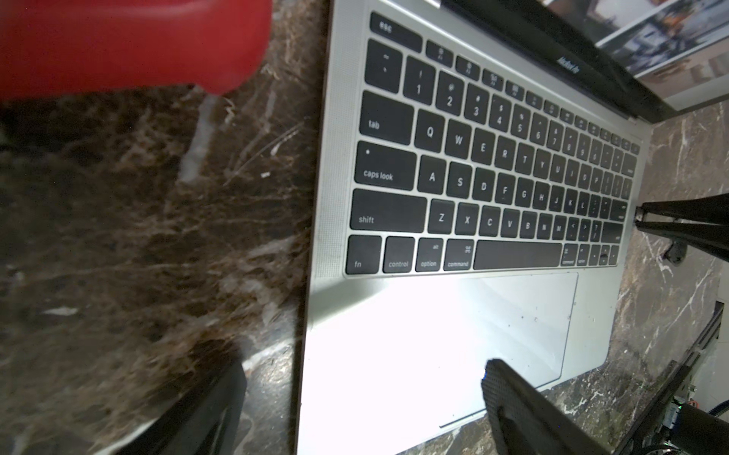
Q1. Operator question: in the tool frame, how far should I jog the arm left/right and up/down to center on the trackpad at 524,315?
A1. right by 11.5 centimetres, down by 4.5 centimetres

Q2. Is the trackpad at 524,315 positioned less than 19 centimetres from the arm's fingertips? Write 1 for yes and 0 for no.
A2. 1

